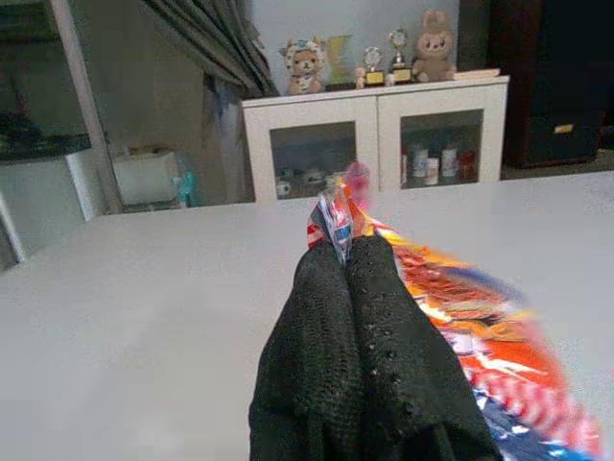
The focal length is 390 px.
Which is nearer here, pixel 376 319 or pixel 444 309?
pixel 376 319

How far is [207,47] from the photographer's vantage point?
3.740 ft

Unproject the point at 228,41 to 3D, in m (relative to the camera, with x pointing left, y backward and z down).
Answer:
(0.242, -1.141, -0.552)

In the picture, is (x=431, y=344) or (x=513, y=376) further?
(x=513, y=376)

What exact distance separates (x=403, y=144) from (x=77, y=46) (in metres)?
1.044

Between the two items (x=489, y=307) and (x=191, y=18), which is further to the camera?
(x=191, y=18)

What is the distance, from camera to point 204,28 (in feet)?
3.685

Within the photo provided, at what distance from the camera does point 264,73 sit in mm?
1184

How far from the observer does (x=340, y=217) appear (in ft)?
0.339

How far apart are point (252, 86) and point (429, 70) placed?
1.748ft

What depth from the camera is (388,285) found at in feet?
0.242

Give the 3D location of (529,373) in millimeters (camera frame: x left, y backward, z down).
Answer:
(-54, -97, 36)

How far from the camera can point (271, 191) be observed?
3.400 feet

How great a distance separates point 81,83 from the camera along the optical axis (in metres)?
1.227

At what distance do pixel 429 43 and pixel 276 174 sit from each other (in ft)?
1.945

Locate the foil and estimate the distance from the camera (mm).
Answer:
[481, 337], 106 mm

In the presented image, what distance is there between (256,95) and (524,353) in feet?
3.978

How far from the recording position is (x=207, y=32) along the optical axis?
1.131 metres
